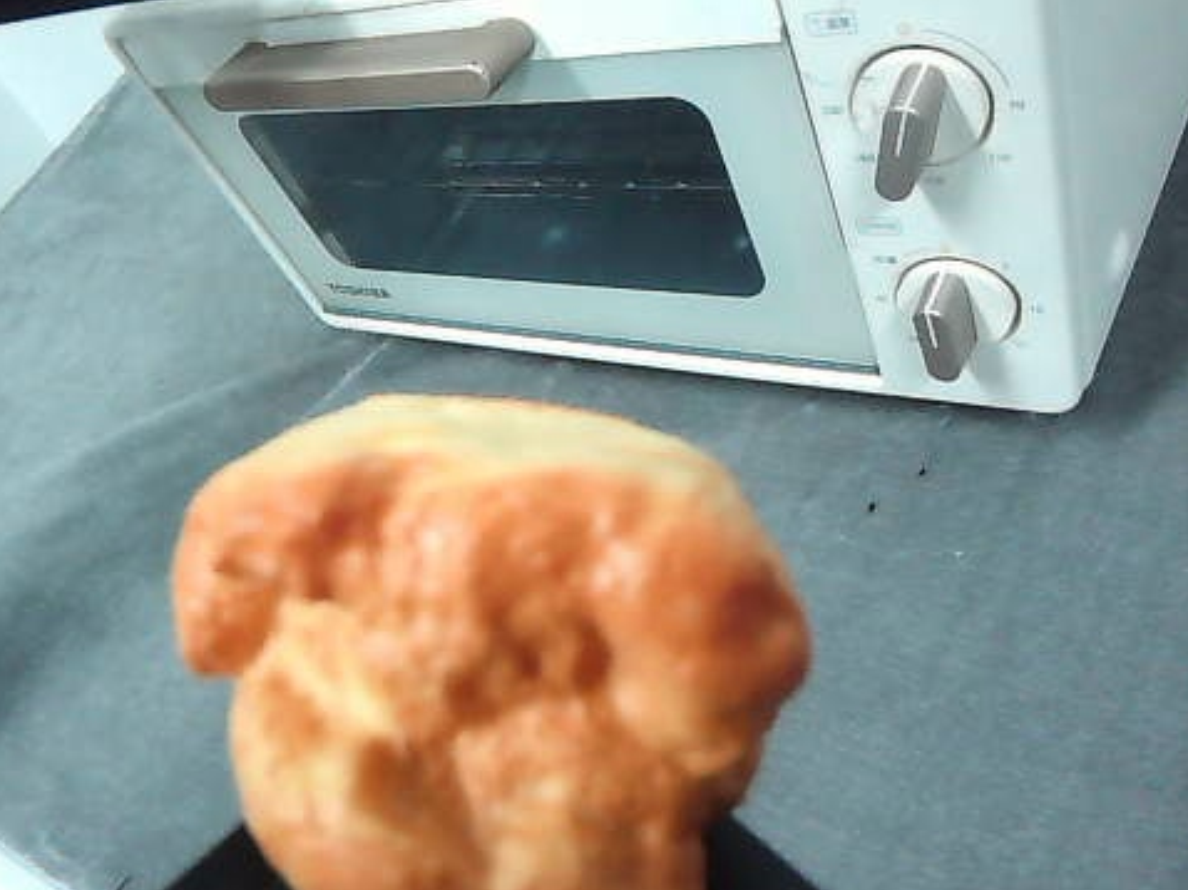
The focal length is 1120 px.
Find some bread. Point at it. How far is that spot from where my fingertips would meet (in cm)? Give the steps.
Where the fingertips would meet: pixel (491, 778), depth: about 12.3 cm
Bread: pixel (508, 622), depth: about 8.1 cm
Forward = object depth - fingertip depth = 8.1 - 12.3 = -4.2 cm
Right of the fingertips: about 0.1 cm
Down from the fingertips: about -2.1 cm
Straight-line distance = sqrt(forward^2 + right^2 + down^2) = sqrt((-4.2)^2 + 0.1^2 + (-2.1)^2) = 4.7 cm
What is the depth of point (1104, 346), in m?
0.41
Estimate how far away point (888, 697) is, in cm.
36.9
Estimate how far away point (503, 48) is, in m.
0.34
